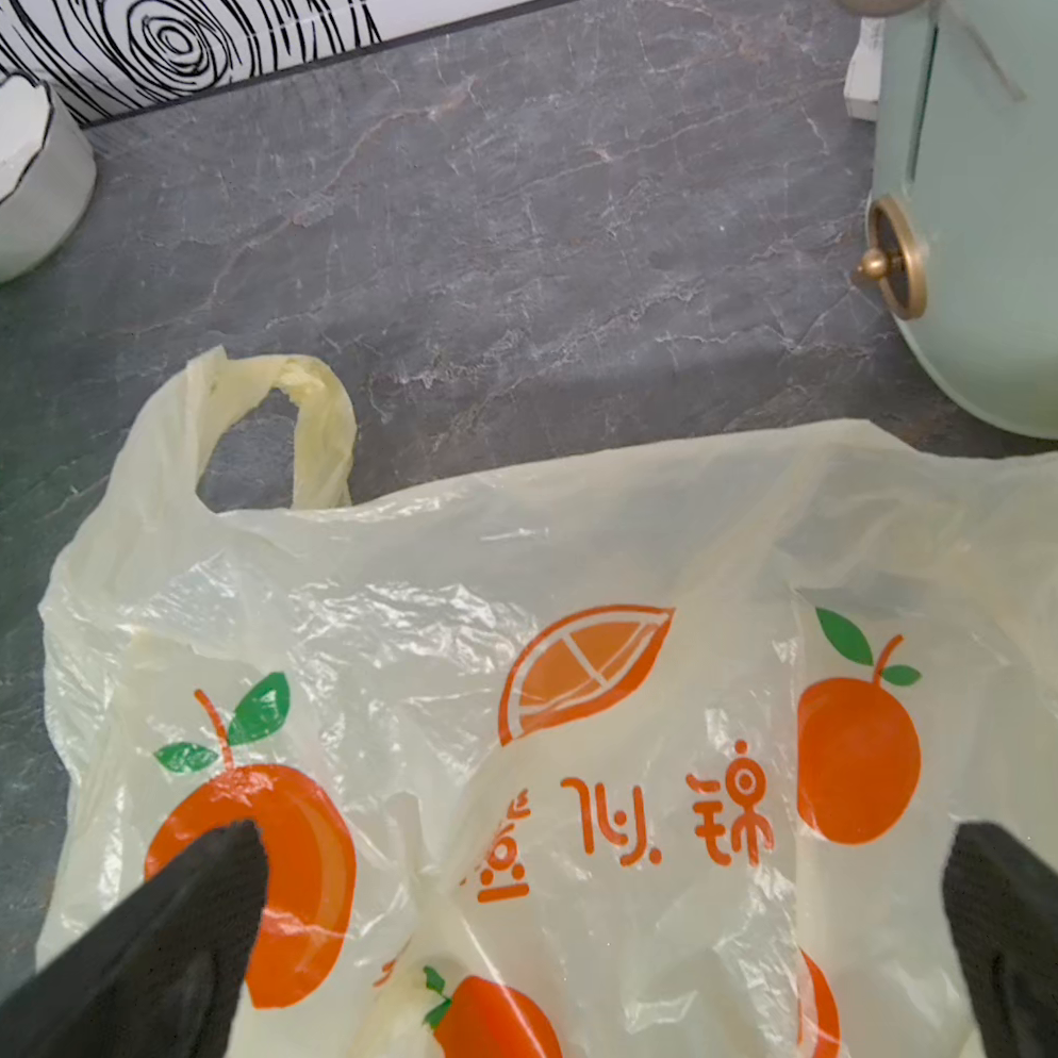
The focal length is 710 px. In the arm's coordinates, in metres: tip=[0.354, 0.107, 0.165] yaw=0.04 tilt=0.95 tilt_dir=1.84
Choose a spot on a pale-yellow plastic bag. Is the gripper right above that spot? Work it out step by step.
Pale-yellow plastic bag: at (963, 668)
Spot straight below the gripper: (751, 837)
Error right in the picture ≈ 0.069 m
Error up in the picture ≈ 0.044 m
Picture right, in the arm's axes = (cos(yaw), sin(yaw)) = (cos(0.04), sin(0.04)) = (0.999, 0.040)
Picture up, in the arm's axes = (-sin(yaw), cos(yaw)) = (-0.040, 0.999)
Move = error right * picture right + error up * picture up = 0.069 * (0.999, 0.040) + 0.044 * (-0.040, 0.999) = (0.067, 0.047) m
Target = tip + move = (0.354, 0.107) + (0.067, 0.047) = (0.421, 0.154) m
Length of the move = sqrt(0.067^2 + 0.047^2) = 0.082 m
Lined up (within 0.02 m)? 0.082 >= 0.02, so no
